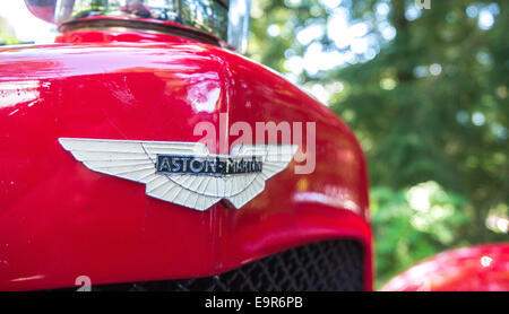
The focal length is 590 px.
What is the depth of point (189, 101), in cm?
46.0
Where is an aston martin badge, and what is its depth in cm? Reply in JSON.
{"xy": [186, 167], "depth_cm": 44.5}
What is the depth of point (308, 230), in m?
0.569
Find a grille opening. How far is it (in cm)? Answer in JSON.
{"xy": [275, 272], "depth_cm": 56.7}
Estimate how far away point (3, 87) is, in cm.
44.0
